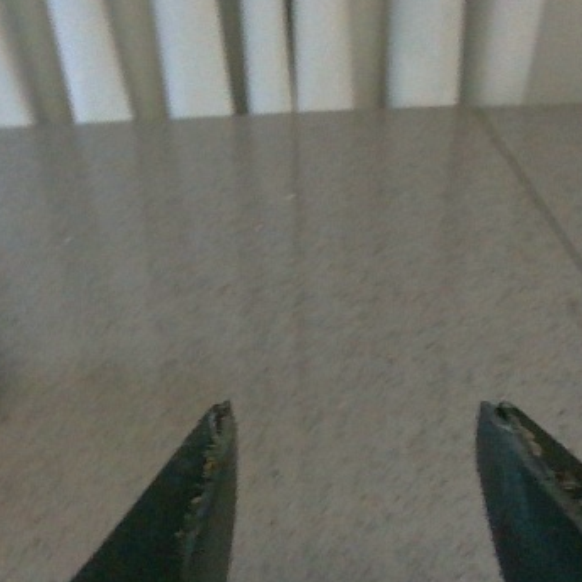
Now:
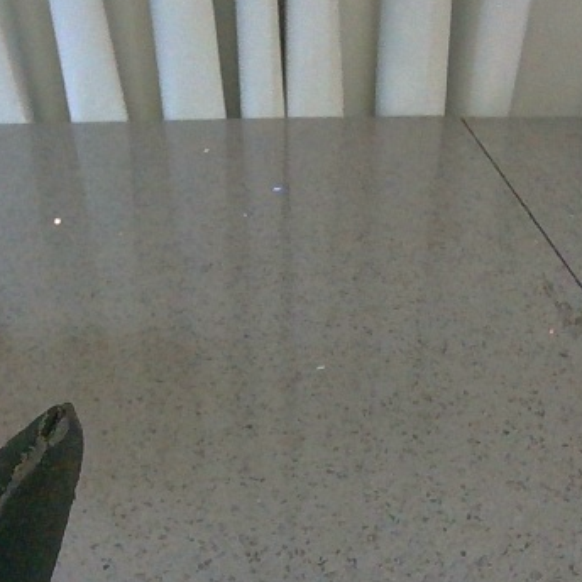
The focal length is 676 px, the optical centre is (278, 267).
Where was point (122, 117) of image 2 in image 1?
[127, 116]
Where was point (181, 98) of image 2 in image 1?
[187, 95]
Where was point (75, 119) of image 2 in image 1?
[79, 119]
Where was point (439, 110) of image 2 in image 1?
[452, 100]
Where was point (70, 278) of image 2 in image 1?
[84, 305]
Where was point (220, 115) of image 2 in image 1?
[228, 112]
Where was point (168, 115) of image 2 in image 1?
[174, 113]
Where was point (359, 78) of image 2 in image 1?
[369, 70]
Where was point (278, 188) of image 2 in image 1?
[291, 195]
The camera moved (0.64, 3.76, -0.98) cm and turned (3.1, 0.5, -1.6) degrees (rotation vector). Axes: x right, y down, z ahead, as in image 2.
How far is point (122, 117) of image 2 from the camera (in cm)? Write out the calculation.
In image 1: (127, 116)
Lens distortion: small
Without the rotation = (127, 116) rotated by (-3.1, -0.5, 1.6) degrees = (126, 150)
Parallax in y = 150 − 117 = 33 px
Pixels from centre = 150 − 267 = -117 px
Depth = (focal length × move down − pixels from centre × move ahead) / parallax = (676 × 3.76 − (-117) × (-0.98)) / 33 = (2541.76 − 114.66) / 33 = 2427.1 / 33 = 73.5 cm
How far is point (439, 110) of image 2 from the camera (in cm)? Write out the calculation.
In image 1: (452, 100)
Lens distortion: small
Without the rotation = (452, 100) rotated by (-3.1, -0.5, 1.6) degrees = (448, 143)
Parallax in y = 143 − 110 = 33 px
Pixels from centre = 143 − 267 = -124 px
Depth = (focal length × move down − pixels from centre × move ahead) / parallax = (676 × 3.76 − (-124) × (-0.98)) / 33 = (2541.76 − 121.52) / 33 = 2420.24 / 33 = 73.3 cm
